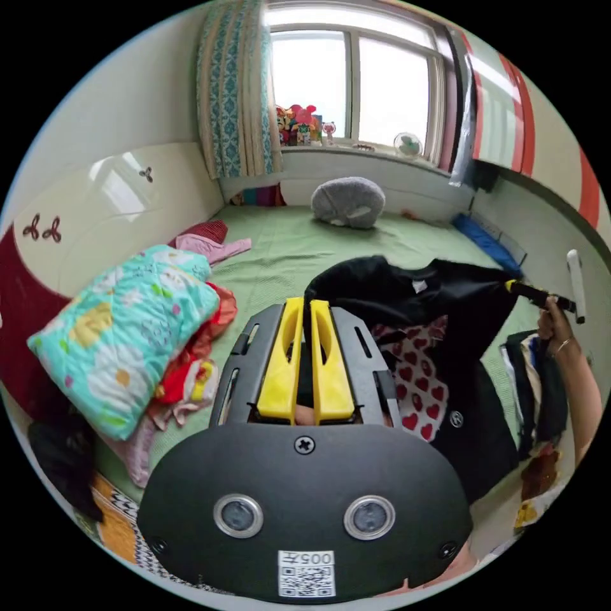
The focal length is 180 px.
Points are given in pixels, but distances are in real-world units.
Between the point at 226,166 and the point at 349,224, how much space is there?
0.95 meters

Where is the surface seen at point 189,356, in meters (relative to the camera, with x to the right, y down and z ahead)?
(-0.289, 0.112, 0.368)

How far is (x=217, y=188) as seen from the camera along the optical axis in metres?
1.05

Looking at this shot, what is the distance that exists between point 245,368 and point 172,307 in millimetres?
361

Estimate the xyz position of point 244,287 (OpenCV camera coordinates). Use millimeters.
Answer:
(-220, -76, 586)

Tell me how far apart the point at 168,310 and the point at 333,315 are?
37.1 cm

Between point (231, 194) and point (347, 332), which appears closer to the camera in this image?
point (347, 332)

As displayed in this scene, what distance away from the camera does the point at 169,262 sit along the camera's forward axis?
395 mm

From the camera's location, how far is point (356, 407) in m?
0.06

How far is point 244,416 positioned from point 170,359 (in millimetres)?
367

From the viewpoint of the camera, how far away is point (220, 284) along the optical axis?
23.55 inches

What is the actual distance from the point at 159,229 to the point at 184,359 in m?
0.69

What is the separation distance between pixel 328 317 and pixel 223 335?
0.43 meters

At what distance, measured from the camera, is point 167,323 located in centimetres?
30.1

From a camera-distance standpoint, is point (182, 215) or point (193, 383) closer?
point (193, 383)

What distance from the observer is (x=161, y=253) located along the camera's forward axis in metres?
0.41

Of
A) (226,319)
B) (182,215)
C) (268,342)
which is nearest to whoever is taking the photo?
(268,342)

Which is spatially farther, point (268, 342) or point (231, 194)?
point (231, 194)

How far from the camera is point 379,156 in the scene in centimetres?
93.1

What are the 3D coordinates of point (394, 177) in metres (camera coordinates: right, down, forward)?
(0.643, -0.982, 1.024)

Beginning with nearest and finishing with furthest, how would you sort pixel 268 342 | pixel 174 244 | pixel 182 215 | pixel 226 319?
pixel 268 342 < pixel 226 319 < pixel 174 244 < pixel 182 215

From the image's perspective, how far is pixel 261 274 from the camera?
633 millimetres

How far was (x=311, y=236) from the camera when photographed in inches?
33.45
